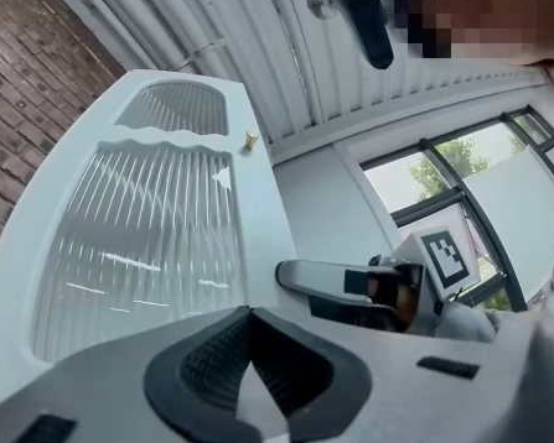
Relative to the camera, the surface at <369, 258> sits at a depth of 1.25 m.
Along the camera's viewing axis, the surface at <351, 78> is 1.46 m out.
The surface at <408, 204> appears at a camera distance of 1.69 m.
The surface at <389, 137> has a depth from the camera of 1.77 m.
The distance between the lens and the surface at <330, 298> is 0.14 m.
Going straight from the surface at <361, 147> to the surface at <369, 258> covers 1.17 m.
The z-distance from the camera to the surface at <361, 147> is 1.81 m.
